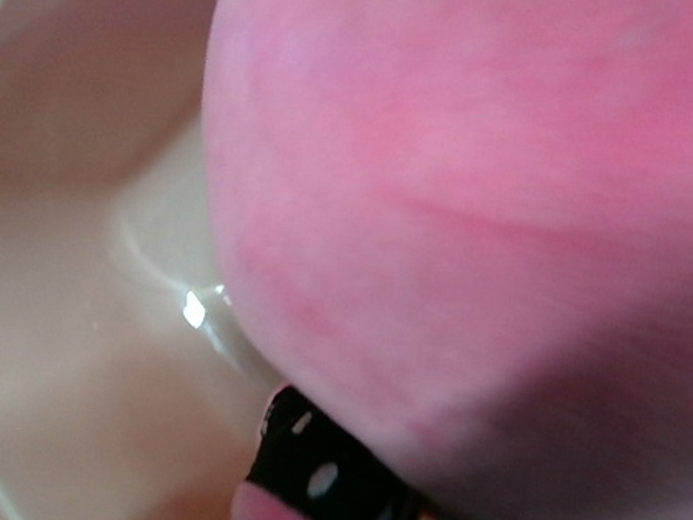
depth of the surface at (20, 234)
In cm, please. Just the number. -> 18.0
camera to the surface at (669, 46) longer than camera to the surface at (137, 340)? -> no
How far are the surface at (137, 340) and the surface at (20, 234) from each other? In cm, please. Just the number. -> 5.6
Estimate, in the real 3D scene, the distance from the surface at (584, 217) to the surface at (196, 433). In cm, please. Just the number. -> 16.7
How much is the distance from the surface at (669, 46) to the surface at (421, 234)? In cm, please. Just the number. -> 4.5
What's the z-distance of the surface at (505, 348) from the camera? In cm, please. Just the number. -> 9.4
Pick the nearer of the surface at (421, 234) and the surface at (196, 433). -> surface at (421, 234)
